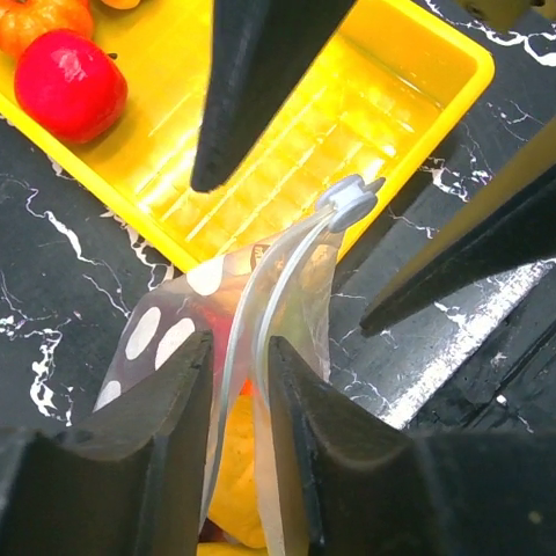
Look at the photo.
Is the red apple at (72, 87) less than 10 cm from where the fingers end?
No
